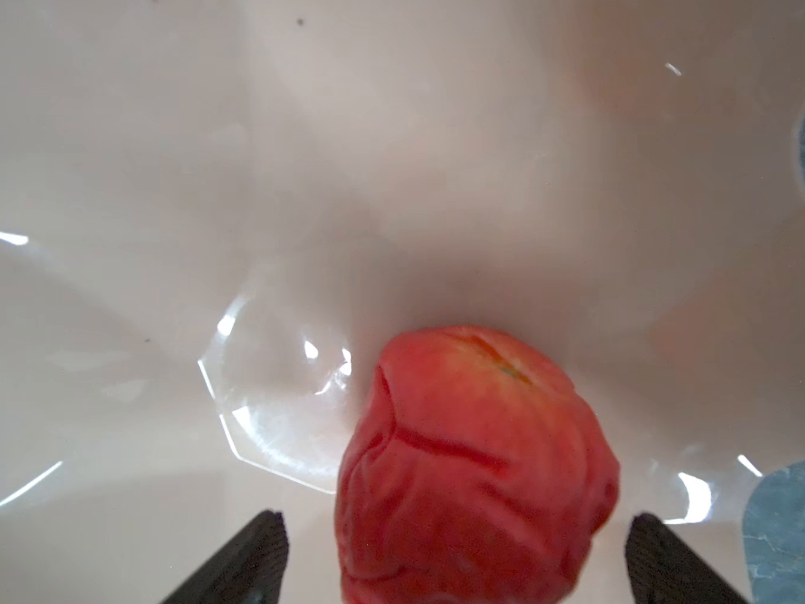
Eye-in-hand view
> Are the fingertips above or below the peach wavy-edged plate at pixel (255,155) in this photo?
below
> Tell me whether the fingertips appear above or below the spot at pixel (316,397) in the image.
below
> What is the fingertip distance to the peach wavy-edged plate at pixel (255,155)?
9.1 cm
